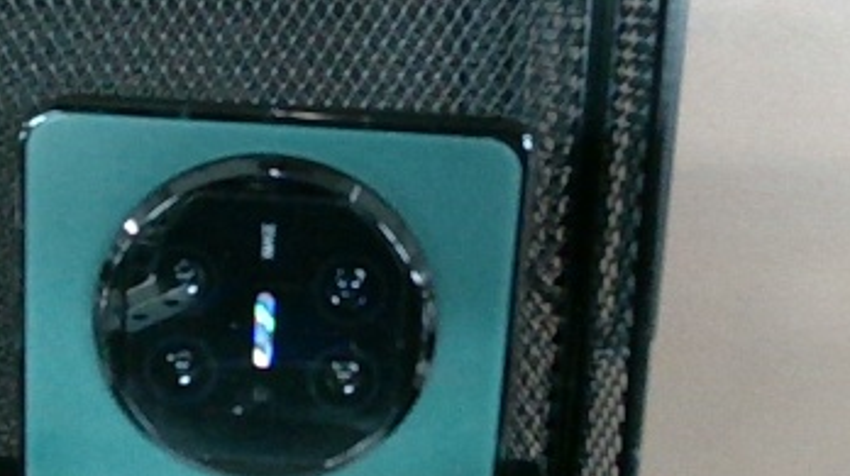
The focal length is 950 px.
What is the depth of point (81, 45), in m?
0.290
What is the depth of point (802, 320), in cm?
32.6
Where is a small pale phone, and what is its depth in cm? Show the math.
Pixel: (272, 296)
Opposite edges: (24, 418), (495, 435)
Span in the image = √((495 − 24)² + (435 − 418)²) = 471 px
Real span ≈ 6.6 cm
Distance = focal length × real span / span in the image = 950 × 6.6 / 471 = 13.3 cm
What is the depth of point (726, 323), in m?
0.324
